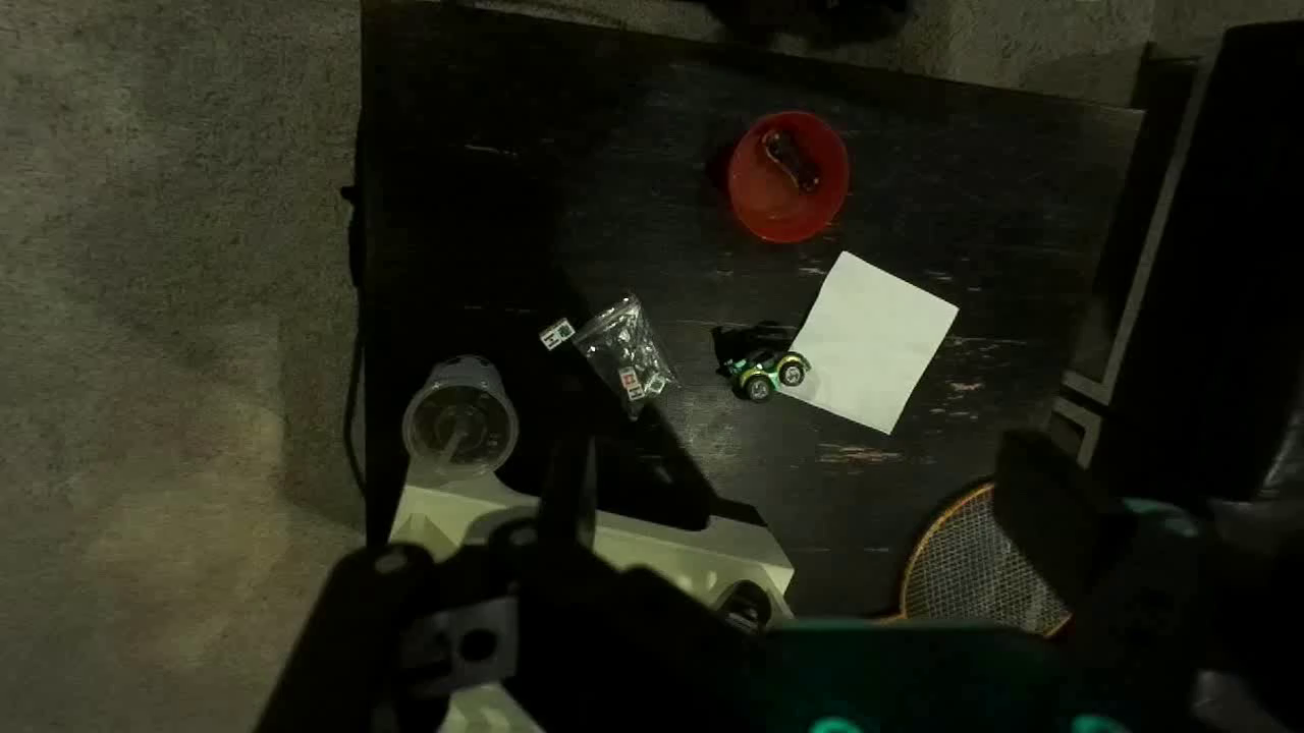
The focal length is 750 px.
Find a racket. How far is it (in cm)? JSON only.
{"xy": [971, 581], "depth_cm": 94.3}
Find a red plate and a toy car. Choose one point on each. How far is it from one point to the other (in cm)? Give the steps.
Red plate: at (780, 212), depth ~ 76.2 cm
Toy car: at (767, 370), depth ~ 77.8 cm
Offset across the image ~ 16.2 cm
Depth offset = 77.8 - 76.2 = 1.6 cm
Total distance = sqrt(offset across the image**2 + depth offset**2) = sqrt(16.2**2 + 1.6**2) = 16.3 cm
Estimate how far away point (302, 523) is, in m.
1.306
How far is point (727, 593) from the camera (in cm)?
77.9
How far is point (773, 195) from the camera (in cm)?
75.6
